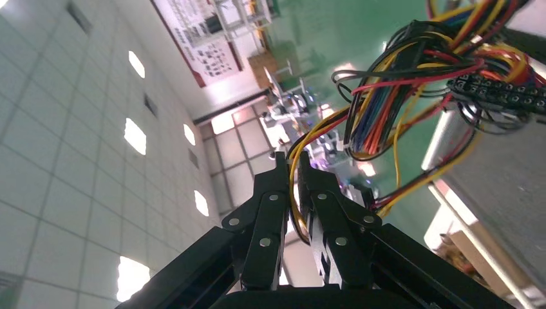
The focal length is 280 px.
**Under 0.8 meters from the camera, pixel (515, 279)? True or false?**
false

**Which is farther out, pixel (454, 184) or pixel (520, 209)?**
pixel (454, 184)

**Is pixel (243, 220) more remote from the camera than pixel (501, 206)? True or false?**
false

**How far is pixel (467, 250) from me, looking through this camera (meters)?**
around 1.126 meters

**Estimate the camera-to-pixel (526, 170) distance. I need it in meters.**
around 0.823 meters

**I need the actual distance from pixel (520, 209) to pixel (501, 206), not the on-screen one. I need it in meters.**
around 0.080 meters

